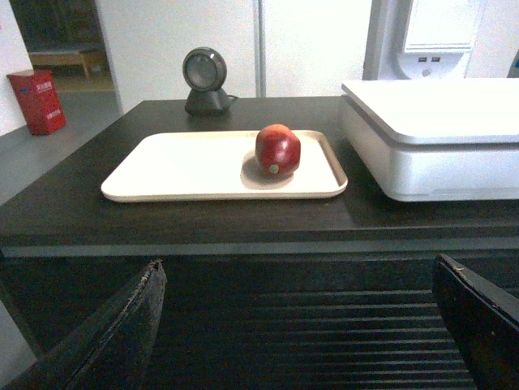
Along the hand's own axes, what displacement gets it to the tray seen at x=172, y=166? Left by 14.5 centimetres, down by 12.5 centimetres, forward by 36.0 centimetres
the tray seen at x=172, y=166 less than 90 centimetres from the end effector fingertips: Yes
